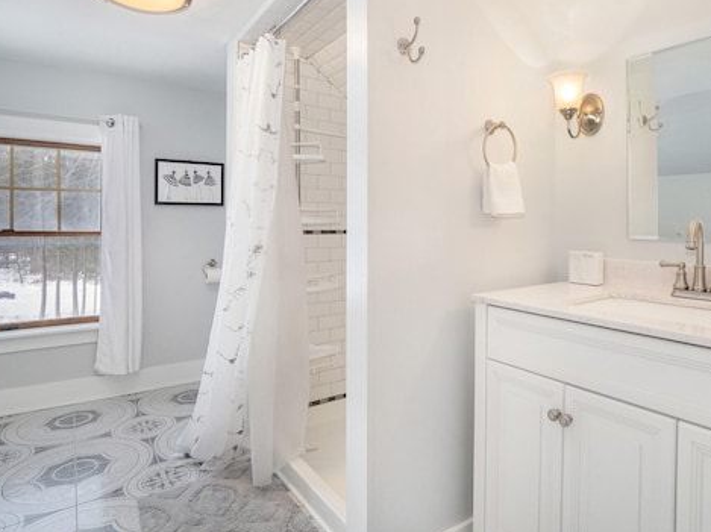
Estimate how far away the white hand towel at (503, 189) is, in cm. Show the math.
Edges: (503, 162), (503, 217)
True size ~ 21.4 cm
Apparent size = 217 - 162 = 55 px
Focal length ~ 440 px
Depth = focal length * true size / apparent size = 440 * 21.4 / 55 = 171.2 cm
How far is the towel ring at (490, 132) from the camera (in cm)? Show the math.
Edges: (488, 119), (488, 164)
True size ~ 18.4 cm
Apparent size = 164 - 119 = 45 px
Depth = focal length * true size / apparent size = 440 * 18.4 / 45 = 179.9 cm
